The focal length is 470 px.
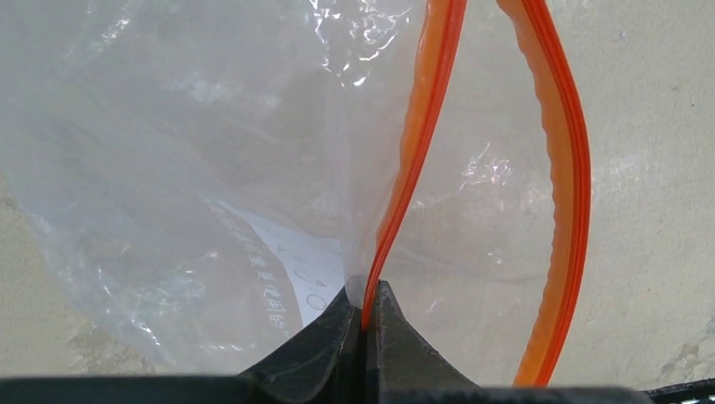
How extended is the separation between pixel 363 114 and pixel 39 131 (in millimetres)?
184

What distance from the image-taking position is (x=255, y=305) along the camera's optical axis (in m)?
0.307

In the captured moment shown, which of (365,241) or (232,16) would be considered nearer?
(232,16)

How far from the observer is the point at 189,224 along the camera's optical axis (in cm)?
29.2

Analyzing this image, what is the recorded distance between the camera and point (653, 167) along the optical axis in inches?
10.41

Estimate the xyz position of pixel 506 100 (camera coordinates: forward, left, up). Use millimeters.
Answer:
(259, -84, 57)

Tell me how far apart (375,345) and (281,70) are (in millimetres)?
203

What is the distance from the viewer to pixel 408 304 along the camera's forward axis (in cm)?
30.0

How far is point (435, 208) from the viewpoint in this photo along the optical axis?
0.918ft

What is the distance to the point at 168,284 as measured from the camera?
304mm

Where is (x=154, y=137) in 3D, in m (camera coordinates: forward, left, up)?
(0.277, 0.115, 0.037)

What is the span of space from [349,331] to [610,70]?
231 mm

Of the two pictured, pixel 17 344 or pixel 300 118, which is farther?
pixel 17 344

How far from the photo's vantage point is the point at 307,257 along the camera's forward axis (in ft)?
0.973

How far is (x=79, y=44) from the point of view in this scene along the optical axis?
10.39 inches

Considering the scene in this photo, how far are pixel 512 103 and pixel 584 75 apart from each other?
42 mm

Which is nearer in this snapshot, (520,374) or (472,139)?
(472,139)
